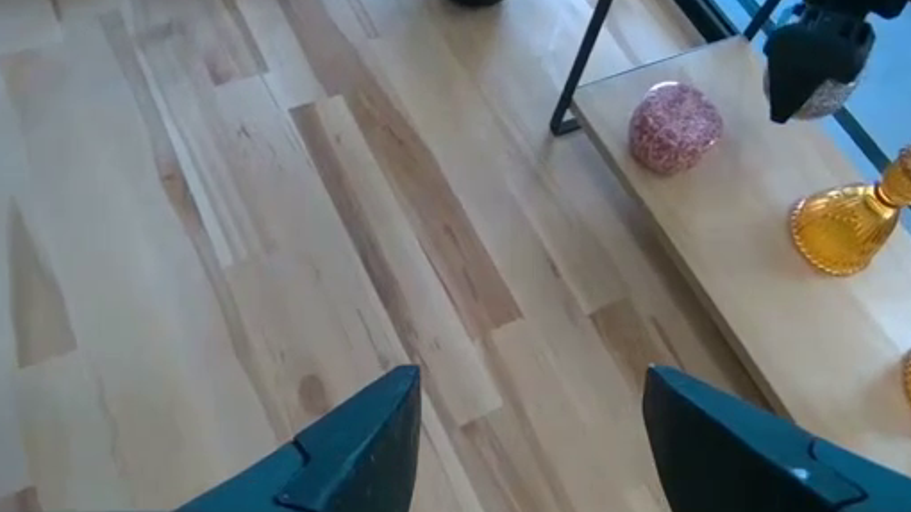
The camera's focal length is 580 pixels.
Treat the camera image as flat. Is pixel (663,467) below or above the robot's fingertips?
Below

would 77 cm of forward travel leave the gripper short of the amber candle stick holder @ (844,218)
Nope

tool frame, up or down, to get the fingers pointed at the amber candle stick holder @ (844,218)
down

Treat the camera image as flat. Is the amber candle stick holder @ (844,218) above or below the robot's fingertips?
Above

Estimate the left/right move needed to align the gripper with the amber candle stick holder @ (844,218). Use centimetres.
25.2 right

